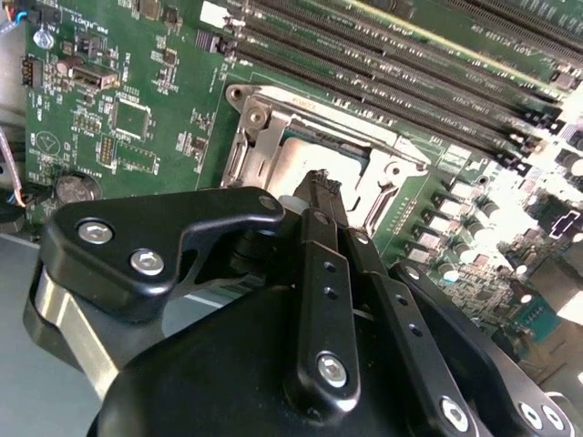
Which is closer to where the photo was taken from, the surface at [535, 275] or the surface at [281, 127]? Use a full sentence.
Of the two, the surface at [535, 275] and the surface at [281, 127], the one nearest the camera is the surface at [281, 127].
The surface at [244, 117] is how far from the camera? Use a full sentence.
Seen from the camera, the surface at [244, 117] lies at a depth of 16.4 centimetres.
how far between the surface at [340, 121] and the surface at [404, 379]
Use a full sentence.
As the crow flies, the surface at [340, 121] to the surface at [404, 379] is 12.1 centimetres.
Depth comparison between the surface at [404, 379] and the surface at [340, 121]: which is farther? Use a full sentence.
Ranking the surface at [404, 379] and the surface at [340, 121] by depth, the farther comes out as the surface at [340, 121].
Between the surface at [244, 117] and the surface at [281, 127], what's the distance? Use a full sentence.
The distance of the surface at [244, 117] from the surface at [281, 127] is about 1.8 centimetres.
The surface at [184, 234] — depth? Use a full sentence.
The surface at [184, 234] lies at roughly 8.5 centimetres from the camera.
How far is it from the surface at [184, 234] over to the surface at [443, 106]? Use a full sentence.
The straight-line distance between the surface at [184, 234] and the surface at [443, 106] is 12.9 centimetres.
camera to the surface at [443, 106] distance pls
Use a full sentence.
In this image, the depth of the surface at [443, 106] is roughly 15.8 centimetres.
